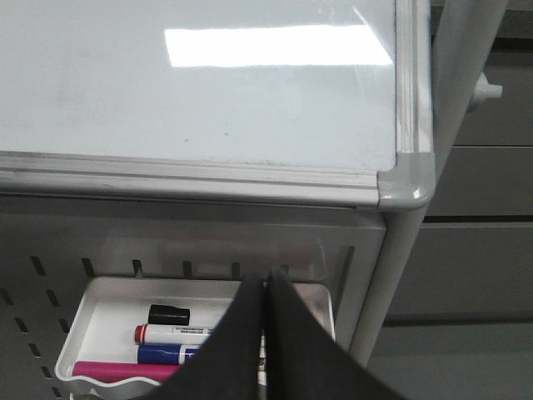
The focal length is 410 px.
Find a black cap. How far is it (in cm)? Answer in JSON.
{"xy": [170, 313], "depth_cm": 33.2}
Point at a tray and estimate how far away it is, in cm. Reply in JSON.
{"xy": [100, 308], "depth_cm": 33.0}
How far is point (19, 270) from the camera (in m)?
0.334
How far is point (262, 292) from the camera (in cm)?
9.9
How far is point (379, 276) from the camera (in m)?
0.319
